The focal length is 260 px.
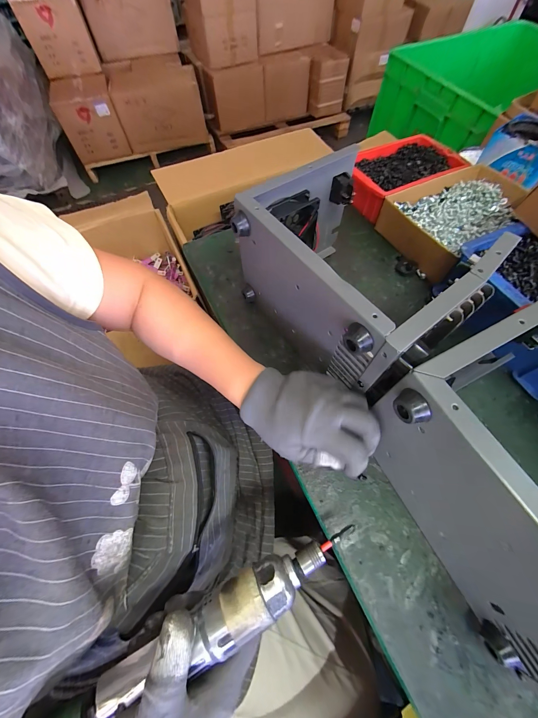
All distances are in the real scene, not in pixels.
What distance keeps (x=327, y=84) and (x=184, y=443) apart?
2.653 meters

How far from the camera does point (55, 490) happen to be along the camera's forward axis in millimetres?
175

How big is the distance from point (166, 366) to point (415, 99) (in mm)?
1041

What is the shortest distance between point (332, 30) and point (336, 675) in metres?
3.059

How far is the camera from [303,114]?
6.922ft

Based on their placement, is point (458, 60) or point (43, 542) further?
point (458, 60)

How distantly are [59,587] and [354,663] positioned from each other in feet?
1.369

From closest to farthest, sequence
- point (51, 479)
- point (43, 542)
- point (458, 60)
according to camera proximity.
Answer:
point (43, 542) < point (51, 479) < point (458, 60)

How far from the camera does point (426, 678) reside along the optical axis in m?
0.217

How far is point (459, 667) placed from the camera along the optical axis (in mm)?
219

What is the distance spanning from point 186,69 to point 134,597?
254.5 centimetres

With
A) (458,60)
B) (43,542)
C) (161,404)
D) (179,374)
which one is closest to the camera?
(43,542)

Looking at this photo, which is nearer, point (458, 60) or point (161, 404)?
point (161, 404)

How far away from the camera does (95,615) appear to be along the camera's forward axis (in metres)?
0.179

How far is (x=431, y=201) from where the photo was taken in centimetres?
45.6

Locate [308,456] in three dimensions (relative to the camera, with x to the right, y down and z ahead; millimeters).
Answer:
(37, 92, 250)

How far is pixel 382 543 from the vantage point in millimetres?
262

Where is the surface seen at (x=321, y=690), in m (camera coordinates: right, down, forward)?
(0.066, 0.415, 0.331)

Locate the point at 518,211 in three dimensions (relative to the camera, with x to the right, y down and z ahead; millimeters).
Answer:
(328, -193, 347)

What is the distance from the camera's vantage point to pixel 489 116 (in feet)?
2.056

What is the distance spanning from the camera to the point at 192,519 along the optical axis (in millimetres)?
295

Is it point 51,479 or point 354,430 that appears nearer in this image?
point 51,479

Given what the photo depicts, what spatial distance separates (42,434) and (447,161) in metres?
0.694
